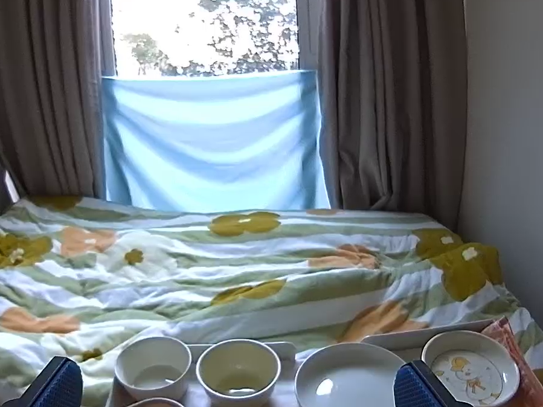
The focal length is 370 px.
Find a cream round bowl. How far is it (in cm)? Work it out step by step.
Pixel: (238, 374)
Edges: (197, 375), (279, 375)
Span in pixels = 279 - 197 = 82 px
Actual span ≈ 11.3 cm
Depth = focal length * actual span / span in pixels = 370 * 11.3 / 82 = 51.0 cm
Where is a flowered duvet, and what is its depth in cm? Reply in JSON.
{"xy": [192, 273], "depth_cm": 113.0}
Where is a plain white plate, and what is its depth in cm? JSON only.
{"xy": [352, 390], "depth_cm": 50.0}
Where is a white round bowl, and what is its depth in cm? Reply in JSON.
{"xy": [153, 368], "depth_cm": 54.4}
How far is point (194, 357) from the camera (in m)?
0.56
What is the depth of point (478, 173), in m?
1.26
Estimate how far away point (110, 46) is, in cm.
140.7
